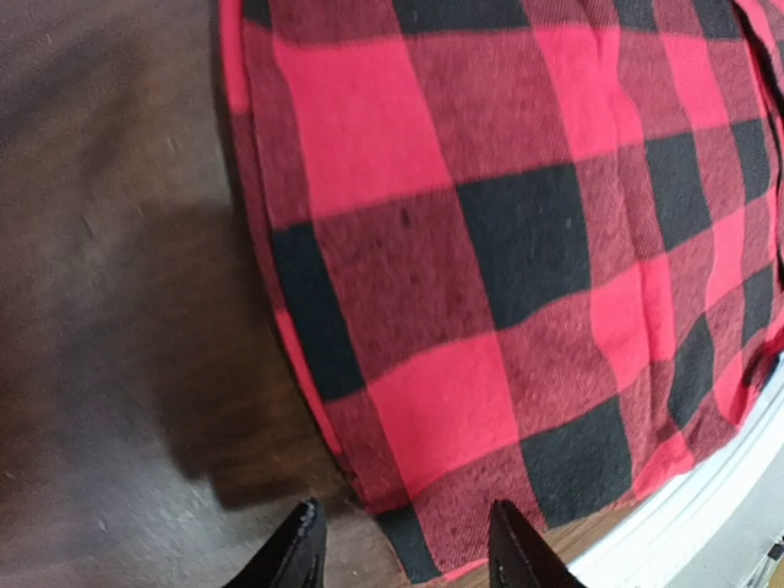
the plaid cloth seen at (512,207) lateral position vs fingertips - 3 centimeters to the right.
sensor-to-plaid cloth distance - 10 centimeters.
